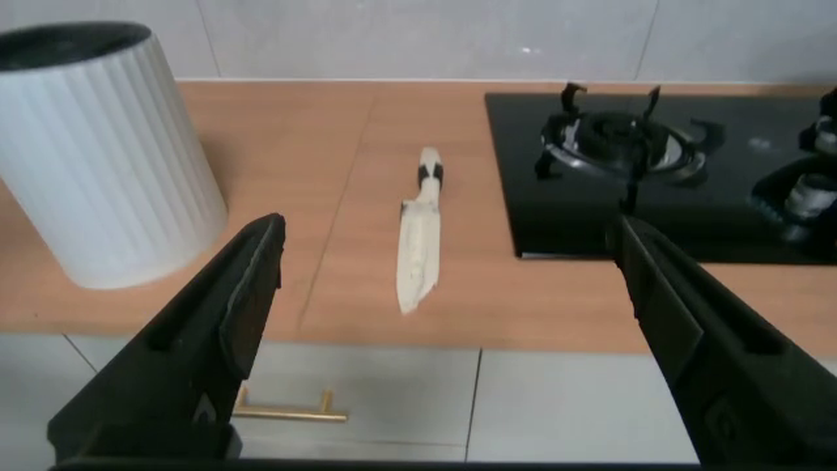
[request] how wide the knife located at [419, 242] is, in centimeters? No need to be exact.
[reply] 4 cm
[request] How far is the knife located at [419, 242] to the holder located at [106, 156], in centimeters? No need to be exact.
[reply] 27 cm
